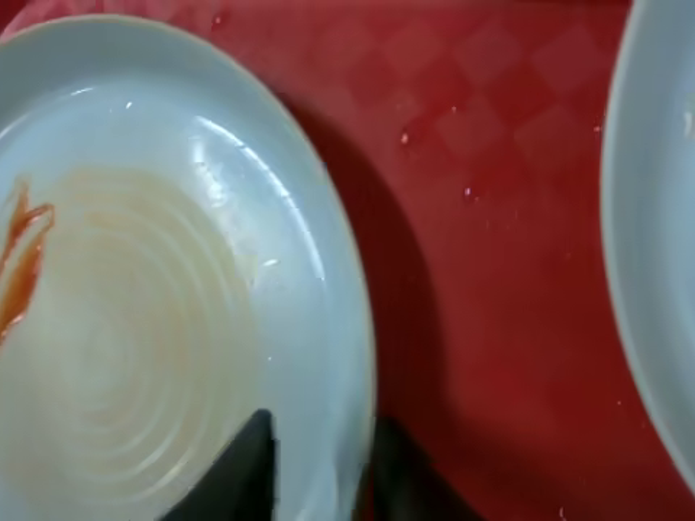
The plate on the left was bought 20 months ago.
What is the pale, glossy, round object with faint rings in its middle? It is a plate.
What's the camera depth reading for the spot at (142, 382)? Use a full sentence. The depth at the spot at (142, 382) is 126 millimeters.
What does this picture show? It shows a close view of a used pale plate with a reddish smear on a wet red surface, with part of a second plate to the right and dark gripper tips at the bottom.
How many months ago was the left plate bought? The left plate was bought 20 months ago.
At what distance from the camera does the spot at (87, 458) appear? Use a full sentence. The spot at (87, 458) sits 131 millimeters from the camera.
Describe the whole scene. Two pale plates sit on a shiny red surface with a faint checked pattern and a few drops of water. The plate on the left has a reddish-orange smear and a thin film of pale brownish liquid, while only the edge of the other plate shows on the right. The dark tips of a gripper reach in at the bottom.
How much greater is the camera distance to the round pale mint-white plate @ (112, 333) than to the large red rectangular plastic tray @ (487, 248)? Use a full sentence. Seen from the camera, the round pale mint-white plate @ (112, 333) lies further off than the large red rectangular plastic tray @ (487, 248) by about 21 millimeters.
